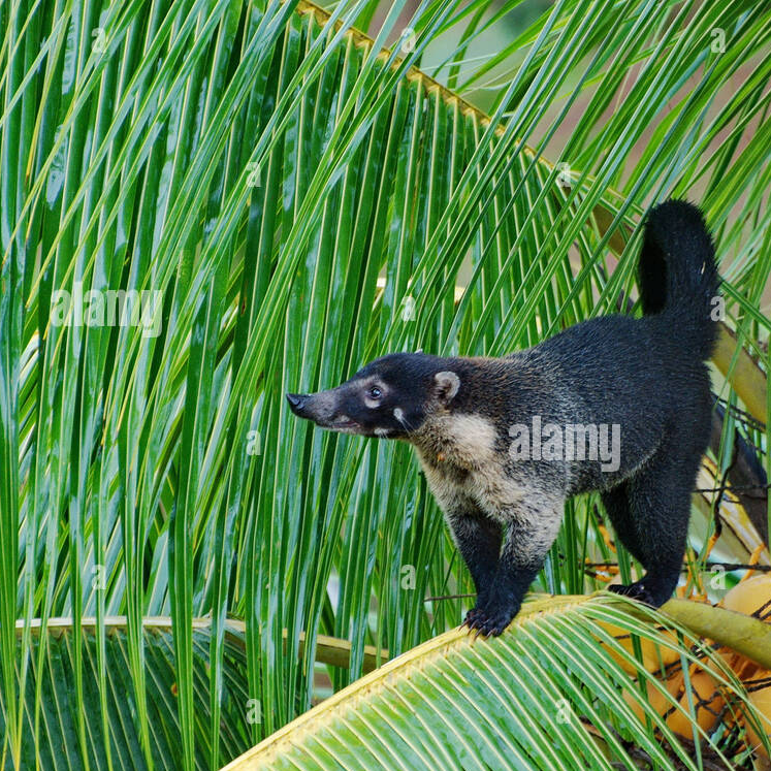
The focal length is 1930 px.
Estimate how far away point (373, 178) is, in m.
2.32
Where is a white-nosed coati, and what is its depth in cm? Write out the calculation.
Location: (560, 413)
Endpoints: (436, 498), (713, 336)
Size in pixels = √((713 - 436)² + (498 - 336)²) = 321 px
Real size ≈ 41.9 cm
Distance from the camera = focal length · real size / size in pixels = 1930 · 41.9 / 321 = 251.9 cm
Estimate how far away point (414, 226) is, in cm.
237.5
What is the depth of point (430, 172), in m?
2.43
